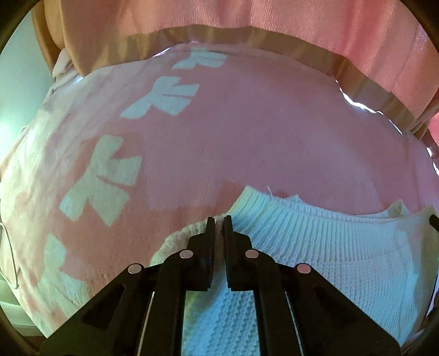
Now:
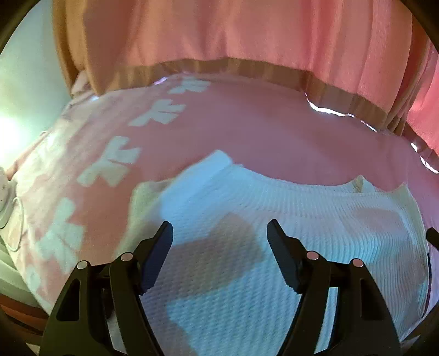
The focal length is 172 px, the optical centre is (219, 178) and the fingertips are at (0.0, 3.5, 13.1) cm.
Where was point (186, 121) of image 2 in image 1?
[201, 112]
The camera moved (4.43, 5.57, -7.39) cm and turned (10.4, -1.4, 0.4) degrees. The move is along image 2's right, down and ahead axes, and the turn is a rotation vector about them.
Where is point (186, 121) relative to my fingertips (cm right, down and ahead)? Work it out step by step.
In image 1: (201, 112)
Lens distortion: small
Without the rotation = (201, 112) rotated by (-10.4, 1.4, -0.4) degrees = (206, 146)
Parallax in y = 146 − 121 = 25 px
Pixels from centre = 146 − 178 = -32 px
Depth = (focal length × move down − pixels from centre × move ahead) / parallax = (172 × 5.57 − (-32) × (-7.39)) / 25 = (958.04 − 236.48) / 25 = 721.56 / 25 = 28.9 cm
Right of the camera ≈ -5.9 cm
Down from the camera ≈ -10.1 cm
From the fingertips = (right, down, depth) − fingertips = (-5.9, -10.1, 28.9) − (0.0, 3.5, 13.1) = (-5.9, -13.6, 15.8) cm
Between the fingers? no
